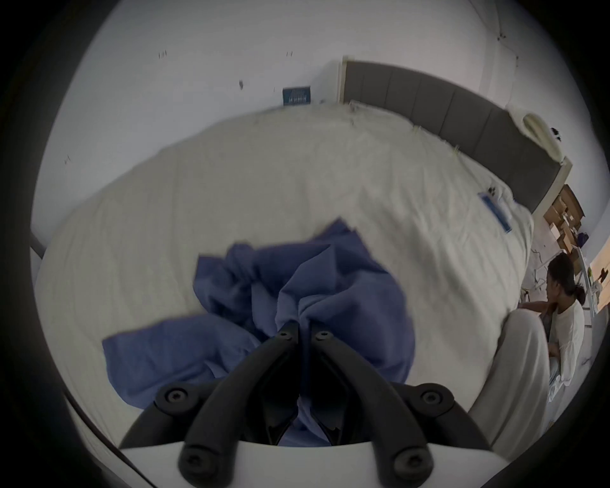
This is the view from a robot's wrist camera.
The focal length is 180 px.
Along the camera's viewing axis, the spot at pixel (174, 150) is 20.3 inches out.
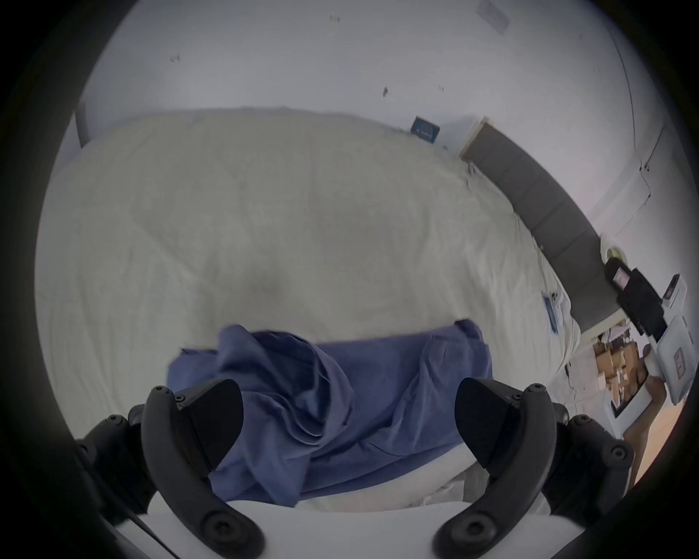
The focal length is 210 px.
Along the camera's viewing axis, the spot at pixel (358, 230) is 13.5 inches out.
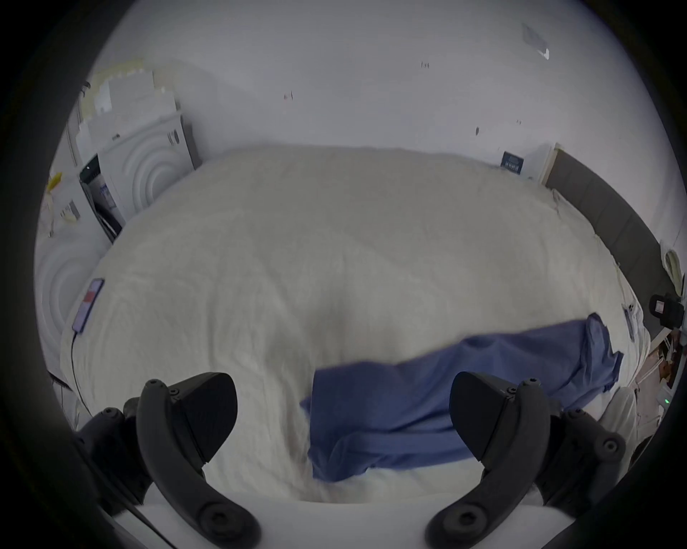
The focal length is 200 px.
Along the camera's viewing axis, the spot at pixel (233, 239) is 14.0 inches out.
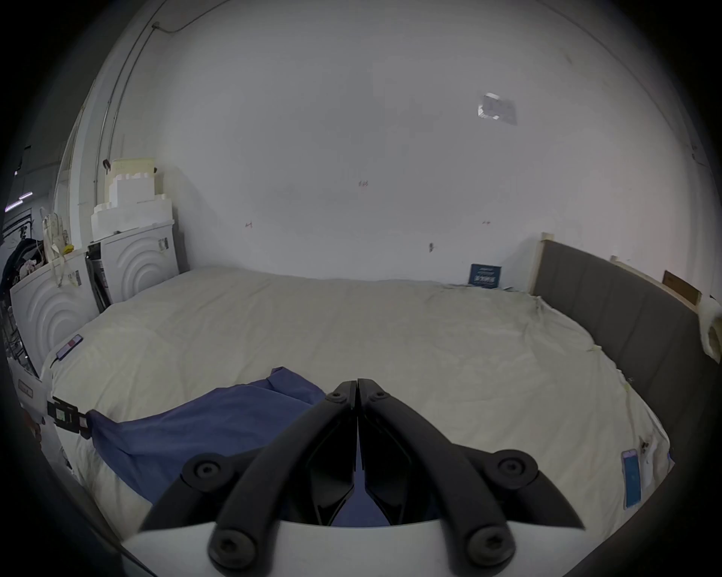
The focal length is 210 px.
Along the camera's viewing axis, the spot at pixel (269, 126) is 33.6 inches out.
